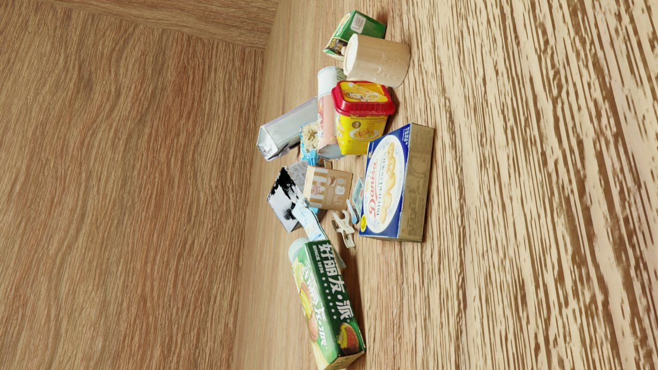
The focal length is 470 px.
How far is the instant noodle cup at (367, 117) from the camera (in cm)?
93.9
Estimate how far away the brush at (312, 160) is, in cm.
120.5
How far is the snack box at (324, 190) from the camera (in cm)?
111.6
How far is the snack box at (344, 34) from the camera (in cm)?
104.3
